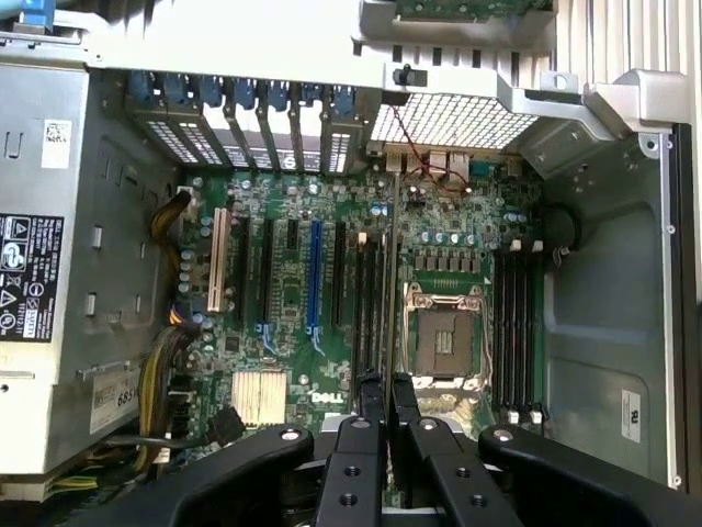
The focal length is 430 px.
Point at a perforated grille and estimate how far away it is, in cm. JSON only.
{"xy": [454, 119], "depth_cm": 30.1}
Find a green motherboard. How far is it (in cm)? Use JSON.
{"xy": [286, 273], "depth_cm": 37.3}
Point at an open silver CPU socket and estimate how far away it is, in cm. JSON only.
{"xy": [445, 329], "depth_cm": 37.7}
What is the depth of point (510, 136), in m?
0.329
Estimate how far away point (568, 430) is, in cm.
34.2
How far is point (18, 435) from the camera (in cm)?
21.0
